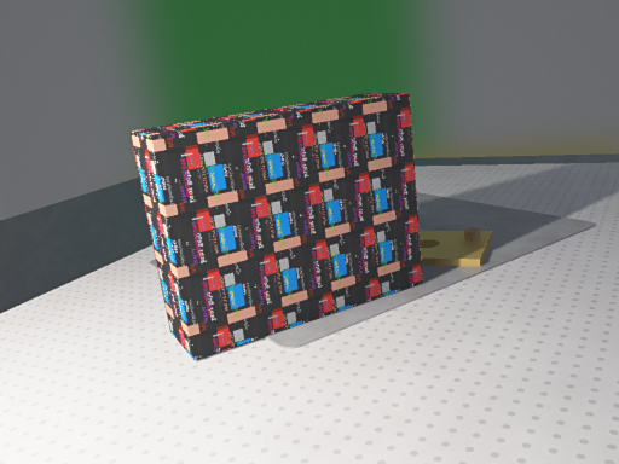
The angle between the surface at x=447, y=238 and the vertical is 90°.
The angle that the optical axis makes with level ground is 16°.
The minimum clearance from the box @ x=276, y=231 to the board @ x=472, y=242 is 1.3 cm.
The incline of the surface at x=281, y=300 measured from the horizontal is 90°.
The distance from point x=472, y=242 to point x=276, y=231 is 29.2 cm.
